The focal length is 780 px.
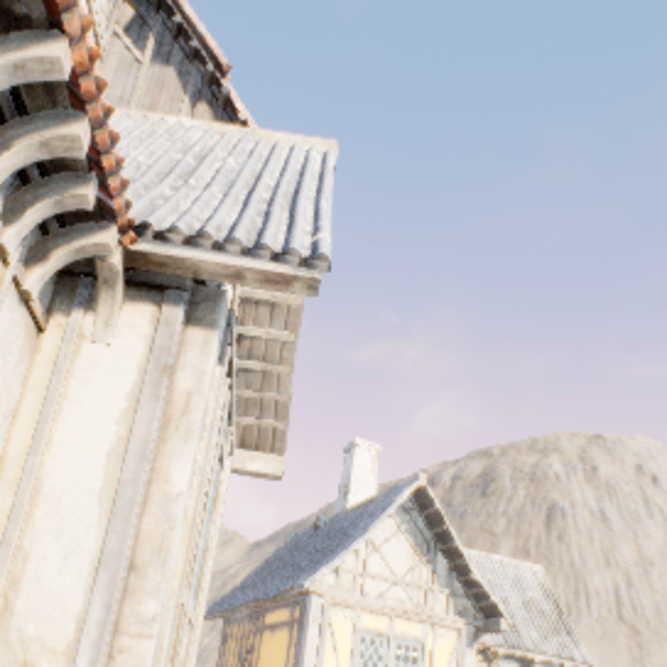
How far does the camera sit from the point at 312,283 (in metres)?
5.15

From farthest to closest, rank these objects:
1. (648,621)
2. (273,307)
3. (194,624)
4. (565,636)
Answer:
(648,621), (565,636), (273,307), (194,624)

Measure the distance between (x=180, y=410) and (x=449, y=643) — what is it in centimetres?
1530

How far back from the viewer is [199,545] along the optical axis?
6220mm

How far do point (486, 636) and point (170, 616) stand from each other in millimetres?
15871

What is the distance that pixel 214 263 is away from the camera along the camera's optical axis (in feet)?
16.6

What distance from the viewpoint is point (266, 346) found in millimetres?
9074

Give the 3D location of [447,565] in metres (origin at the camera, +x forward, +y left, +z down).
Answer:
(19.04, -2.65, 5.58)

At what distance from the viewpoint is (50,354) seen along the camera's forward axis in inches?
199

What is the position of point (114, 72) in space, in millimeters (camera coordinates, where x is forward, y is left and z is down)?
(9092, 2616, -3069)

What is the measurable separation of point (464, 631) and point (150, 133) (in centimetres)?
1481

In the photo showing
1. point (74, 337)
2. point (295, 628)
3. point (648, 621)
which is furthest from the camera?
point (648, 621)

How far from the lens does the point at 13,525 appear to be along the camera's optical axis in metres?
4.51

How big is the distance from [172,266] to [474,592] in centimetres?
1560

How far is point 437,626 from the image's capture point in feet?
60.3

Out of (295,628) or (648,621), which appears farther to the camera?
(648,621)

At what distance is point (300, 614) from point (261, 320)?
10.9 m

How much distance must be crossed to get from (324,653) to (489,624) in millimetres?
4012

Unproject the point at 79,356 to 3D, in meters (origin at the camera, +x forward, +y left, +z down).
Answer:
(5.06, 1.69, 0.16)

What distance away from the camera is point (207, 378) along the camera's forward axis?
520 cm

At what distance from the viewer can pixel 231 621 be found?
23141 millimetres

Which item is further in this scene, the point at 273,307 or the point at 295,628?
the point at 295,628
